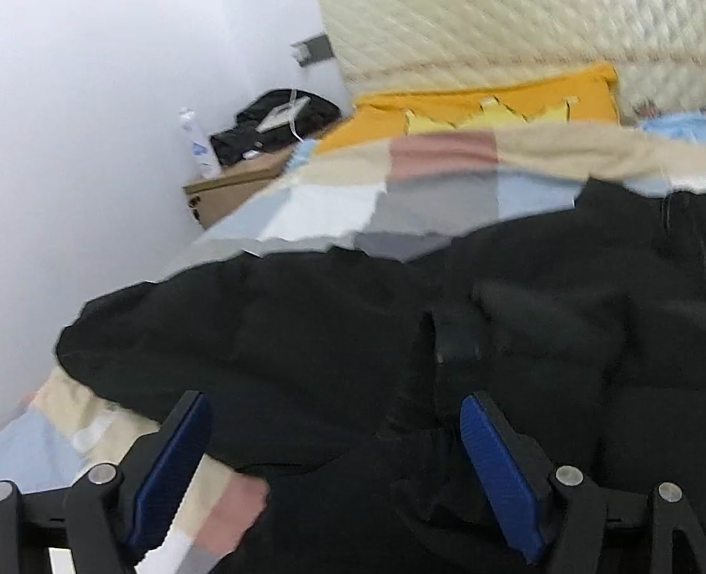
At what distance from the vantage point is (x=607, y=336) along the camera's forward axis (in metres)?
0.12

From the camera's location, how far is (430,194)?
0.55 meters

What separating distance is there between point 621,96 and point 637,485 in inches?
34.93

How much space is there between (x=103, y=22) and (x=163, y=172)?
541 millimetres

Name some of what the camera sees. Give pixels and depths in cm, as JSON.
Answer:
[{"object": "coat", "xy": [561, 331], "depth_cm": 13.0}]

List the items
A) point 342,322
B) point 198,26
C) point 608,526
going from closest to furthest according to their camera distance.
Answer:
point 608,526 → point 342,322 → point 198,26

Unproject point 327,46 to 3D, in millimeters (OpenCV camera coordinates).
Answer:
(-72, -757, 1062)

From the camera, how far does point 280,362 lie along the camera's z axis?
0.28 m

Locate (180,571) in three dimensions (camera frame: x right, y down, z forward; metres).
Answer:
(-0.113, 0.191, 0.191)

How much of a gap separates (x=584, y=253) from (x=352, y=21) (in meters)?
0.91

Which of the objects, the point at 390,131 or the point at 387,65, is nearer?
the point at 390,131

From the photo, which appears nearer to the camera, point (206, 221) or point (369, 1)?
point (369, 1)

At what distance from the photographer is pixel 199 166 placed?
41.38 inches

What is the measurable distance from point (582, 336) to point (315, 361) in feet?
0.59

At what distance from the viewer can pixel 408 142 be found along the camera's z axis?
0.63 metres

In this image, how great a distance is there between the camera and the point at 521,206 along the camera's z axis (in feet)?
1.51

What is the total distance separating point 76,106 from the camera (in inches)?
30.70

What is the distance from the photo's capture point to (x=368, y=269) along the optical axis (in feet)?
1.03
